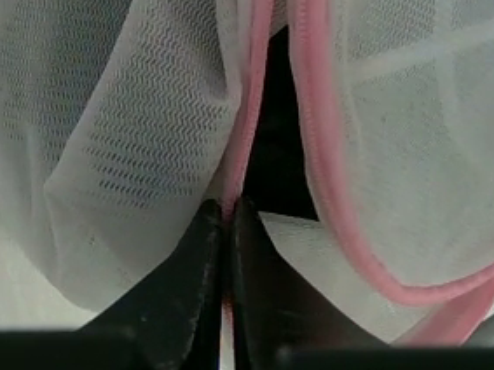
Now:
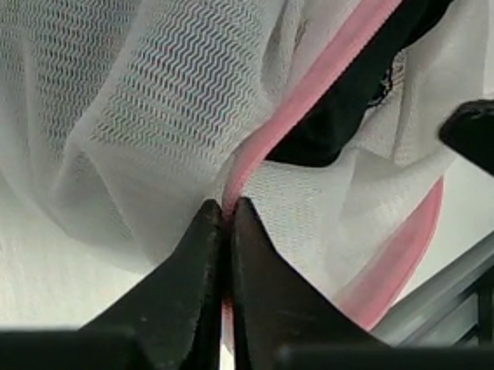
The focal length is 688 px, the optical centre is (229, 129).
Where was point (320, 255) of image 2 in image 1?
hidden
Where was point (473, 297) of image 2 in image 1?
out of view
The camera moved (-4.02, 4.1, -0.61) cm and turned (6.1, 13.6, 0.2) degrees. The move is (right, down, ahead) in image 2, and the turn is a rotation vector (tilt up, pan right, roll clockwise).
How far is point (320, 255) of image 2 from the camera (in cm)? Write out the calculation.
Match in image 1: hidden, so can't triangulate
Depth ≈ 19.2 cm
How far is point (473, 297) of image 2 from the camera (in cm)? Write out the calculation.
Match in image 1: out of view, so can't triangulate
Depth ≈ 41.8 cm
